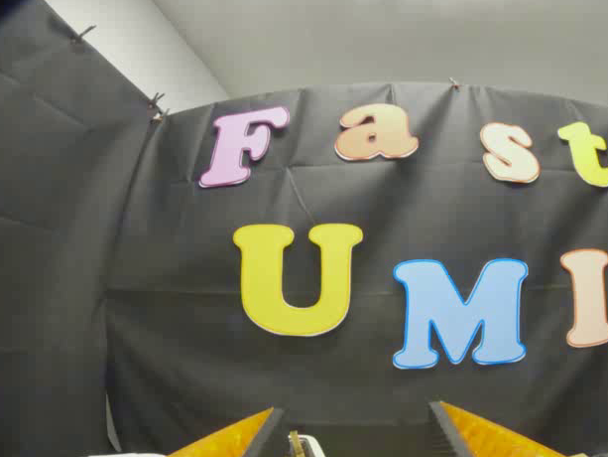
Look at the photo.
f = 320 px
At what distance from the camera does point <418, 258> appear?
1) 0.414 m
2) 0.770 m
2
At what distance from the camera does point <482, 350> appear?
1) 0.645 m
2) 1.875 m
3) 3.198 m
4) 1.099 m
1
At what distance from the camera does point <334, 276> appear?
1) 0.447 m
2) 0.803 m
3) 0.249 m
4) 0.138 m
2
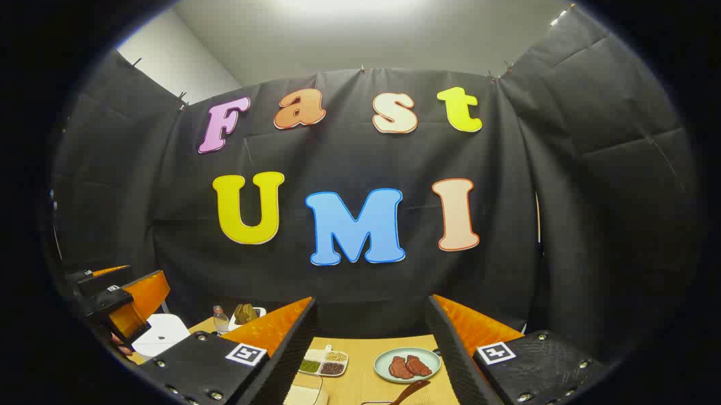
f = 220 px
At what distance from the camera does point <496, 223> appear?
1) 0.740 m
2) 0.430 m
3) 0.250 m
1
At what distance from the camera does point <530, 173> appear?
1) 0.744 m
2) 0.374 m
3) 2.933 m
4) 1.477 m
1
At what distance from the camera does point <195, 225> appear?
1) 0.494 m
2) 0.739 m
2
